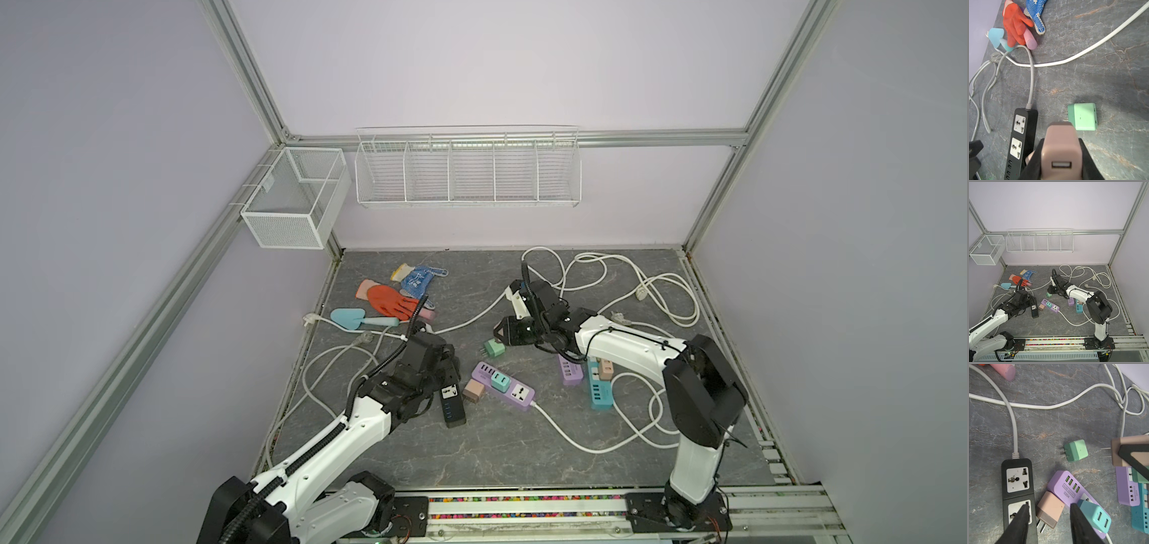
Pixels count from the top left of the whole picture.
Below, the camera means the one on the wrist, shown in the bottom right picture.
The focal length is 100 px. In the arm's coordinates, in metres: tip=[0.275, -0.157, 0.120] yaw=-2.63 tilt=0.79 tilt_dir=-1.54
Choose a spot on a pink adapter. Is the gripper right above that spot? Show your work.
Pink adapter: at (1049, 510)
Going straight down, the gripper lands at: (1025, 496)
Offset right in the image ≈ 0.045 m
Offset up in the image ≈ -0.026 m
Image right, in the arm's axes = (cos(yaw), sin(yaw)) = (cos(-2.63), sin(-2.63)) = (-0.872, -0.490)
Image up, in the arm's axes = (-sin(yaw), cos(yaw)) = (0.490, -0.872)
Move = offset right * image right + offset up * image up = 0.045 * (-0.872, -0.490) + (-0.026) * (0.490, -0.872) = (-0.052, 0.001) m
Goal = tip + move = (0.275, -0.157) + (-0.052, 0.001) = (0.223, -0.156) m
Length of the move = sqrt((-0.052)^2 + 0.001^2) = 0.052 m
Lined up (within 0.02 m)? 0.052 >= 0.02, so no
